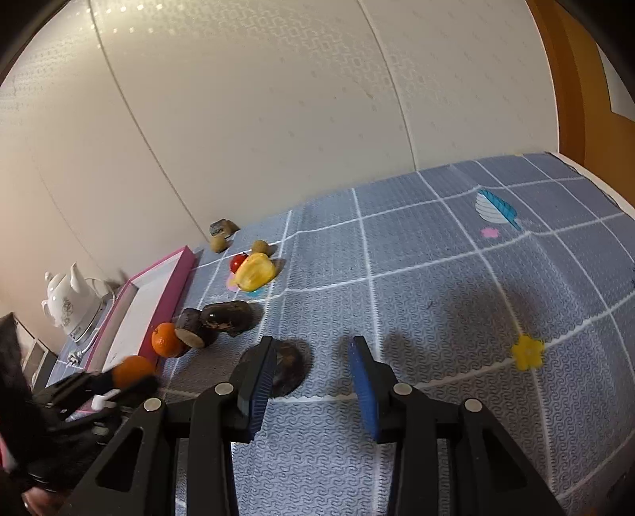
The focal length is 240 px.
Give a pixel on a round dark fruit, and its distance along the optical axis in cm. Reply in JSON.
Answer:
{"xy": [287, 366], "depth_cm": 16.4}

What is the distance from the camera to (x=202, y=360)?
216 mm

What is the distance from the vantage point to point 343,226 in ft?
0.956

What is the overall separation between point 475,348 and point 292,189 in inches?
13.12

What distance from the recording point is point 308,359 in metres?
0.177

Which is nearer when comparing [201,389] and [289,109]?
[201,389]

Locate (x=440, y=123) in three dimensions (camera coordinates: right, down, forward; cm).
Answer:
(19.4, -23.2, 27.8)

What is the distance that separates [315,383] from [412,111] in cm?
36.4

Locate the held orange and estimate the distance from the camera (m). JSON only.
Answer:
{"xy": [132, 369], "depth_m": 0.154}

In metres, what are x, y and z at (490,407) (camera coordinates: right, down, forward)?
(0.104, 0.076, 0.099)

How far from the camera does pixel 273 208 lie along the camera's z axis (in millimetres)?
393

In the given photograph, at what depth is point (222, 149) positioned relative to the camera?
325 mm

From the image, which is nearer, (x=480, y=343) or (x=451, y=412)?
(x=451, y=412)

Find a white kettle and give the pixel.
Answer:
(73,299)

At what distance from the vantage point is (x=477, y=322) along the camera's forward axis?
0.141 meters

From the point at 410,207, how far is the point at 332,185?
14.1cm

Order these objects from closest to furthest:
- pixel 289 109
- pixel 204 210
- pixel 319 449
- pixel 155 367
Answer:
pixel 319 449, pixel 155 367, pixel 289 109, pixel 204 210

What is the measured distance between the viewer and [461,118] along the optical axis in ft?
0.869

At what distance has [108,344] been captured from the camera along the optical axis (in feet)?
1.020

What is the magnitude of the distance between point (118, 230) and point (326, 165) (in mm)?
474
